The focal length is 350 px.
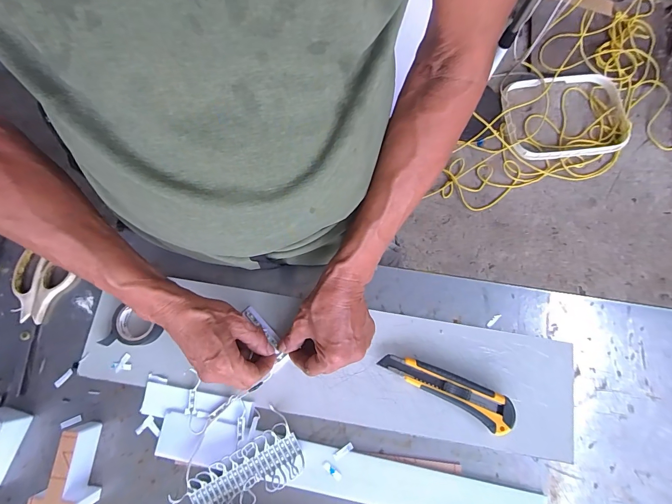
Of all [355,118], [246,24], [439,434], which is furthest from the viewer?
[439,434]

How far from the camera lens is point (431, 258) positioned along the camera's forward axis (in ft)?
4.096

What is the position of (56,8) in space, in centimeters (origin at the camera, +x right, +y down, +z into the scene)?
(-13.5, -11.8, 16.9)

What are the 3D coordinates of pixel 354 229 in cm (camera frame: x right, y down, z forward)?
(1.9, -2.3, 36.0)

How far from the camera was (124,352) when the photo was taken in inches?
17.39

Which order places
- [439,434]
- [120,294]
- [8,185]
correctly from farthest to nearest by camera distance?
[439,434], [120,294], [8,185]

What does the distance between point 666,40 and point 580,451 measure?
5.649ft

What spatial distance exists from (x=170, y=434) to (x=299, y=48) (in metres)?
0.436

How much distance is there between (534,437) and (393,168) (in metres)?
0.359

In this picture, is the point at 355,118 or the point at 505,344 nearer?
the point at 355,118

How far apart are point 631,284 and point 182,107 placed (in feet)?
4.922

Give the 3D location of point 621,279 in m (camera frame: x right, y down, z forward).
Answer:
(0.994, 0.096, 1.216)

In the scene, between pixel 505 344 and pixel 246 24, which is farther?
pixel 505 344

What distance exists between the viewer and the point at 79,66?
200 mm

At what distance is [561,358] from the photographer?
43.8 centimetres

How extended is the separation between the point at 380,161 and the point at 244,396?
315 millimetres

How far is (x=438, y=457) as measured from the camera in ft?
1.361

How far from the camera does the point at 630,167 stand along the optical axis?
135.0 centimetres

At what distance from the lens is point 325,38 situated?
208mm

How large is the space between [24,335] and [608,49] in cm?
197.9

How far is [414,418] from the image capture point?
421 millimetres

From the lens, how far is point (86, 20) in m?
0.174

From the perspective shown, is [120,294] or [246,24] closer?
[246,24]
